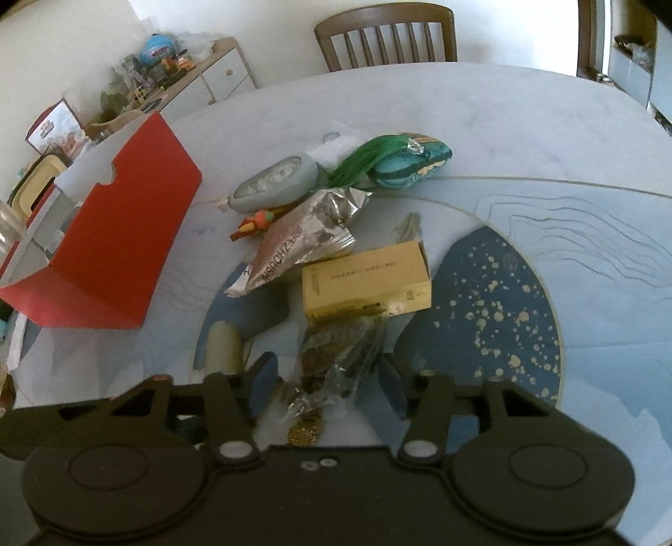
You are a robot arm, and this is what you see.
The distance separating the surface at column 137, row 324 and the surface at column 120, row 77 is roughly 993 millimetres.
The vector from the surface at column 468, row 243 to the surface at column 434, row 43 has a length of 961 millimetres.
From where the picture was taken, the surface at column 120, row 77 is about 679 millimetres away.
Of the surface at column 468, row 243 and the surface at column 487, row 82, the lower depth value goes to the surface at column 468, row 243.
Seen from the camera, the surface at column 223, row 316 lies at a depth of 222 millimetres.
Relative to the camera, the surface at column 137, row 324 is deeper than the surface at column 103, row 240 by 32 millimetres.
